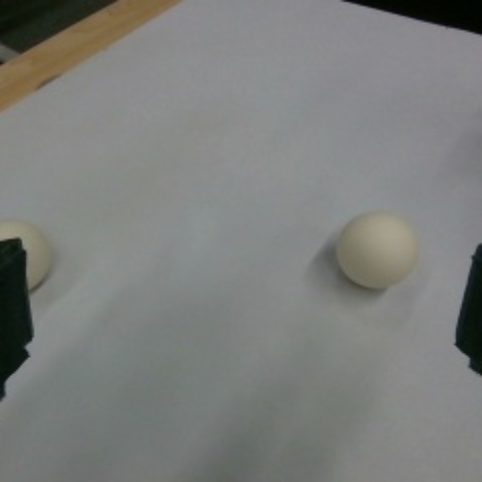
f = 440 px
Question: How wide is the cream-white ball @ (378, 242) from the gripper's point of view? Tell me briefly.
Answer: It measures about 0.039 metres.

Question: please estimate depth for the cream-white ball @ (378, 242)
Tell me briefly.
Answer: Estimated at 0.212 metres.

